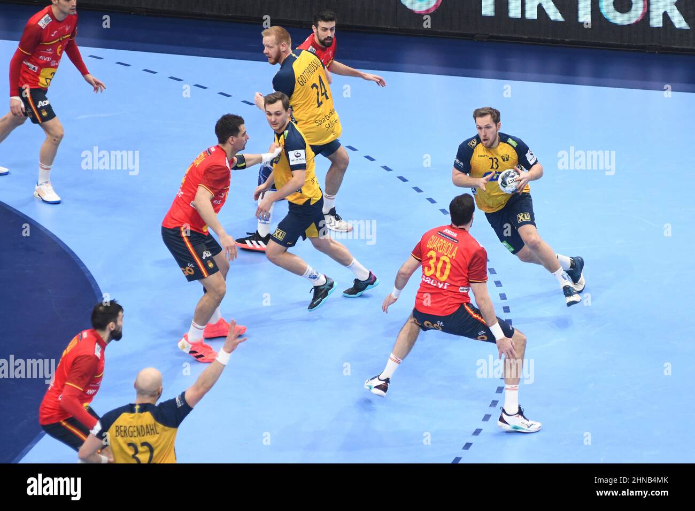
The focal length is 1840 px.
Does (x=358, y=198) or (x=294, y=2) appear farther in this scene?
(x=294, y=2)

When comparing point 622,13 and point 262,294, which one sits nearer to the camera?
point 262,294

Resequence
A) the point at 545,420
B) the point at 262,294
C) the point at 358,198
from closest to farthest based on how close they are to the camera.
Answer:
the point at 545,420 < the point at 262,294 < the point at 358,198

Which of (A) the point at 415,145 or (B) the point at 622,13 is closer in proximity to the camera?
(A) the point at 415,145

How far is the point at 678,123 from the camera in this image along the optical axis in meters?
29.4

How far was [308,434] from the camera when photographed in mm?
16344

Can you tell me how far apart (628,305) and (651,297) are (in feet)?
1.34

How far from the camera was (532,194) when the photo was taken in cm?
2508

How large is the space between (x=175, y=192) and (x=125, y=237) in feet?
7.06

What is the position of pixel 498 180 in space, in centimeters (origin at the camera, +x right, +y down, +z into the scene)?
(160, -79, 1955)

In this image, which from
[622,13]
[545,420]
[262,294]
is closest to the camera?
[545,420]

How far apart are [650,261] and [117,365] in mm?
7314

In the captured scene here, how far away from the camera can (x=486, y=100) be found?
30266 mm

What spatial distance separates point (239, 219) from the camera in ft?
78.1

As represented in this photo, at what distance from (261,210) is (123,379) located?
225cm

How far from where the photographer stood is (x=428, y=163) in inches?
1045

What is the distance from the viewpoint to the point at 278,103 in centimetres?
1872

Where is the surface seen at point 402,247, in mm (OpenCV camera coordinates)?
(676, -96, 22766)

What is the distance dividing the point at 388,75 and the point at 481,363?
562 inches

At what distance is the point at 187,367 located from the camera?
18156mm

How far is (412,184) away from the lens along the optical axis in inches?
1004

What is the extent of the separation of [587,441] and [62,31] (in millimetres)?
9743
